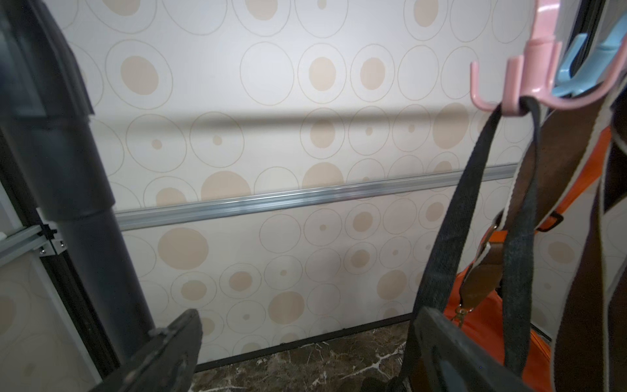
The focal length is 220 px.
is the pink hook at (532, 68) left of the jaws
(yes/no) no
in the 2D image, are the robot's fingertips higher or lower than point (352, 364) higher
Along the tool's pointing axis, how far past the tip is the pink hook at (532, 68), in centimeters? 8.1
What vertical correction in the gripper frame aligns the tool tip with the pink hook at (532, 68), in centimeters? up: 9.2
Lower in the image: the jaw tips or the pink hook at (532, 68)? the jaw tips
